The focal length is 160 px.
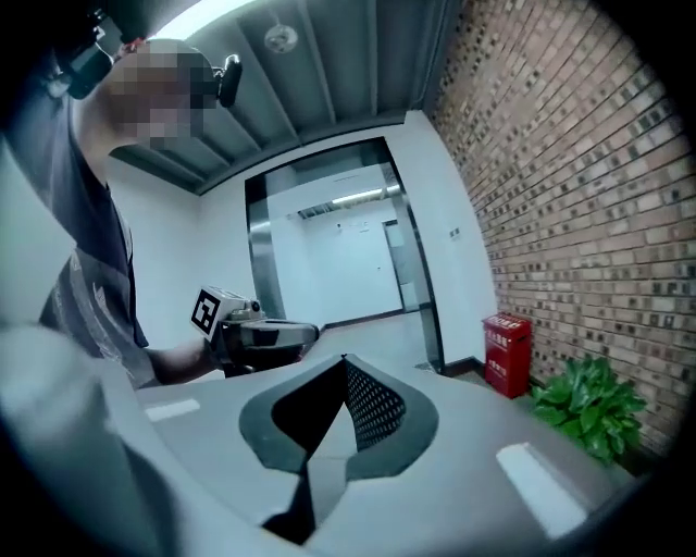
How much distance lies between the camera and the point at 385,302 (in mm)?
4231

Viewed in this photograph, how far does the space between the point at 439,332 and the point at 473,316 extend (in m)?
0.345

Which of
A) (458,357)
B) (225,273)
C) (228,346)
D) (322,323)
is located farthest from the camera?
(322,323)

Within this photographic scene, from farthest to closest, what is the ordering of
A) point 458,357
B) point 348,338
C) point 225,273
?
point 348,338
point 225,273
point 458,357

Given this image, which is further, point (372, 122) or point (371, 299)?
point (371, 299)

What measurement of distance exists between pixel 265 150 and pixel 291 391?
7.679 feet

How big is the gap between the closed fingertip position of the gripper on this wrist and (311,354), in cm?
316.6

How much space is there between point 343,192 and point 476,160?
2079mm

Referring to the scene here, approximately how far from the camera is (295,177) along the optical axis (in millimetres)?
1898

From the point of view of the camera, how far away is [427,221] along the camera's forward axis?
1.428 meters

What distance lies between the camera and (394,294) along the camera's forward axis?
422.1cm

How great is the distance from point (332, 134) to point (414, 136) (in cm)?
91.7

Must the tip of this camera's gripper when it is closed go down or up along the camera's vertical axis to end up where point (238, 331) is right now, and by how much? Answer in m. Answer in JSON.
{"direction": "down", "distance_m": 0.025}

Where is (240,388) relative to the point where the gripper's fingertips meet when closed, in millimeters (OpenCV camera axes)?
(-40, -2, -50)

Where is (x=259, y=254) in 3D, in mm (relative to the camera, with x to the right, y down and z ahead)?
(-1013, -221, 1788)

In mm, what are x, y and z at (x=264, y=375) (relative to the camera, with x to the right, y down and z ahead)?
(-43, 54, 74)

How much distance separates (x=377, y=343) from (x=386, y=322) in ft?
3.495

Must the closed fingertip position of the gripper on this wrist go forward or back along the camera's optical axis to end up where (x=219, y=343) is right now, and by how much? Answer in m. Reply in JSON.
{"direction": "forward", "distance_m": 0.077}

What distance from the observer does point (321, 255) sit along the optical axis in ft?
14.631

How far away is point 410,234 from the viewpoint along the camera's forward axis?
61.25 inches

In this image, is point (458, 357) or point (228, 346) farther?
point (458, 357)

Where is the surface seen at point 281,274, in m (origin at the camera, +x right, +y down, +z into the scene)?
(-1.084, 0.028, 2.632)

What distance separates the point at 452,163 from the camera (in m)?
1.283

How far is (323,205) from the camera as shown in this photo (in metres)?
4.113

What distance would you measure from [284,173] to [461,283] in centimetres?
228.0

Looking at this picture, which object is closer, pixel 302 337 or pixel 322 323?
pixel 302 337

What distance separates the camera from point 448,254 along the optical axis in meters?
1.396
